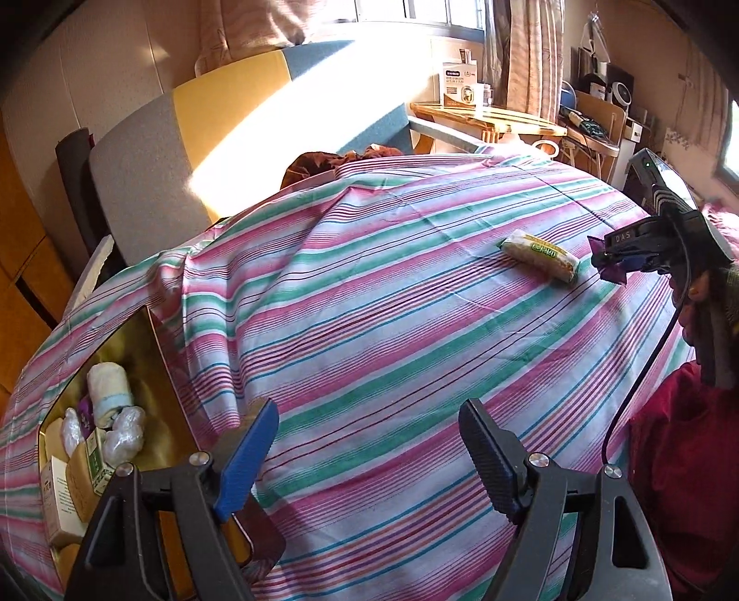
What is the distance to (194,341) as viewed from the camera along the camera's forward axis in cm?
25.3

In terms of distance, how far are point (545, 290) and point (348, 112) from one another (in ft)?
2.795

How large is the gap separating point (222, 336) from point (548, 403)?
311 mm

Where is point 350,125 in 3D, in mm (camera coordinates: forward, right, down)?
(777, -57, -655)

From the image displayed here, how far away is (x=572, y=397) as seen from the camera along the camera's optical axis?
19.0cm

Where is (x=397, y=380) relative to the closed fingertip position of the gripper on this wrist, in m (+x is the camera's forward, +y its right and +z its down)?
(0.093, 0.024, 0.011)

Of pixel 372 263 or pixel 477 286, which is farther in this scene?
pixel 372 263

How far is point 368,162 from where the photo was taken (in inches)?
17.23

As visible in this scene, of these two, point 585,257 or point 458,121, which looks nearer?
point 585,257

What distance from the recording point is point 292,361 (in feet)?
0.787

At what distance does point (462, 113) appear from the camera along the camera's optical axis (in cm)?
80.6

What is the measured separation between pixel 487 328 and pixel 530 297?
7.3cm

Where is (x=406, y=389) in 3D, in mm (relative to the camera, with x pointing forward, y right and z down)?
(217, 30, 52)

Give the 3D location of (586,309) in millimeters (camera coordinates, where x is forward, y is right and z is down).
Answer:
(247, 245, -16)

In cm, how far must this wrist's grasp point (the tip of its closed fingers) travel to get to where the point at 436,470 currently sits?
9.1

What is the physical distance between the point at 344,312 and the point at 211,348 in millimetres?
138

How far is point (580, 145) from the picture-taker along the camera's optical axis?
1.051 m

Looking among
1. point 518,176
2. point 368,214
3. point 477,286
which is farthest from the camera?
point 518,176

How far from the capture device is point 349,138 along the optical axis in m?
0.807

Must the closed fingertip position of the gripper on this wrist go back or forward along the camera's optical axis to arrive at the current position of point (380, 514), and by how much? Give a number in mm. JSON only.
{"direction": "forward", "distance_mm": 24}

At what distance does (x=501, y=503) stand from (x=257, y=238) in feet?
1.319

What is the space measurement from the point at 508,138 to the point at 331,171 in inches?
34.95

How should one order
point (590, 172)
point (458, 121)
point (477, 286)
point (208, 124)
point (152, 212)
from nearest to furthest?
point (477, 286) < point (208, 124) < point (152, 212) < point (458, 121) < point (590, 172)

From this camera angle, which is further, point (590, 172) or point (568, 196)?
point (590, 172)

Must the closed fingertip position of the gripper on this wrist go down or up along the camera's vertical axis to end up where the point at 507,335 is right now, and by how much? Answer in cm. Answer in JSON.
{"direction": "up", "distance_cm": 2.4}

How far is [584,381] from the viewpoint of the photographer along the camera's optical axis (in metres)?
0.197

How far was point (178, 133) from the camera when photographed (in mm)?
580
